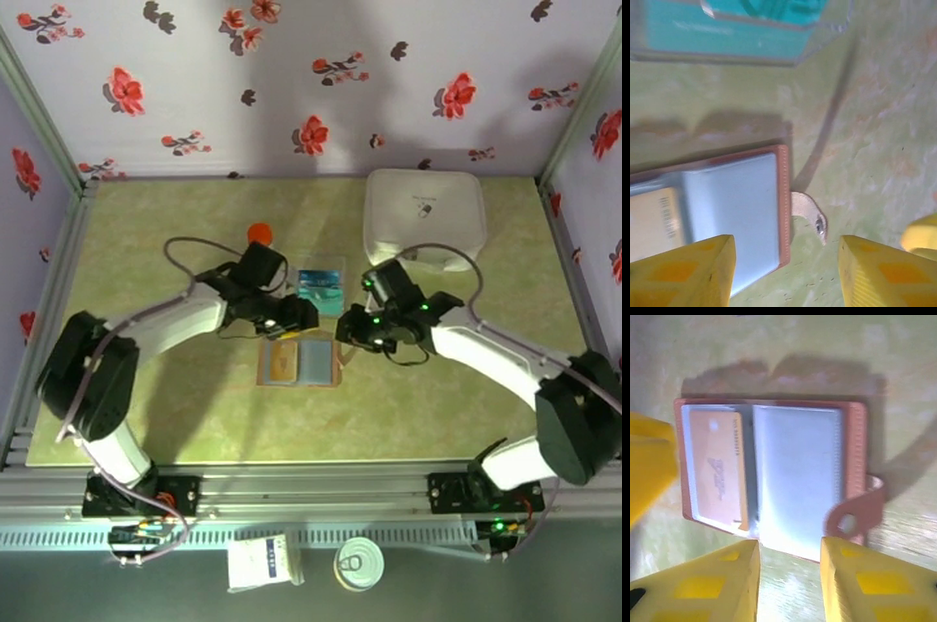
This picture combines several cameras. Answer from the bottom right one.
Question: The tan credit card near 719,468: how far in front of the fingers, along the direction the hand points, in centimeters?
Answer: Around 12.4 centimeters forward.

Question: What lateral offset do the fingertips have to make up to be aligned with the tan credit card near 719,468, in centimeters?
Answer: Roughly 4.9 centimeters left for the tan credit card near 719,468.

